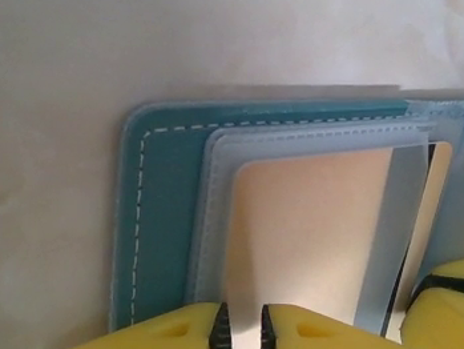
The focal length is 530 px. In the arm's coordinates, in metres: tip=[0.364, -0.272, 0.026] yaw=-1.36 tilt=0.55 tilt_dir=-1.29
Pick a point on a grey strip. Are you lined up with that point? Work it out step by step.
Grey strip: at (396, 224)
Spot straight below the gripper: (228, 309)
Gap right in the picture ~ 0.041 m
Gap up in the picture ~ 0.006 m
Picture right, in the arm's axes = (cos(yaw), sin(yaw)) = (cos(-1.36), sin(-1.36)) = (0.209, -0.978)
Picture up, in the arm's axes = (-sin(yaw), cos(yaw)) = (0.978, 0.209)
Move = gap right * picture right + gap up * picture up = 0.041 * (0.209, -0.978) + 0.006 * (0.978, 0.209) = (0.014, -0.039) m
New position = tip + move = (0.364, -0.272) + (0.014, -0.039) = (0.378, -0.311) m
Distance to move = sqrt(0.014**2 + (-0.039)**2) = 0.041 m
Lined up (within 0.02 m)? 0.041 >= 0.02, so no
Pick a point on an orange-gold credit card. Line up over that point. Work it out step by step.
Orange-gold credit card: at (301, 239)
Spot straight below the gripper: (228, 309)
Gap right in the picture ~ 0.016 m
Gap up in the picture ~ 0.011 m
Picture right, in the arm's axes = (cos(yaw), sin(yaw)) = (cos(-1.36), sin(-1.36)) = (0.209, -0.978)
Picture up, in the arm's axes = (-sin(yaw), cos(yaw)) = (0.978, 0.209)
Move = gap right * picture right + gap up * picture up = 0.016 * (0.209, -0.978) + 0.011 * (0.978, 0.209) = (0.014, -0.013) m
New position = tip + move = (0.364, -0.272) + (0.014, -0.013) = (0.378, -0.285) m
Distance to move = sqrt(0.014**2 + (-0.013)**2) = 0.019 m
Lined up to begin with (within 0.02 m)? 0.019 < 0.02, so yes
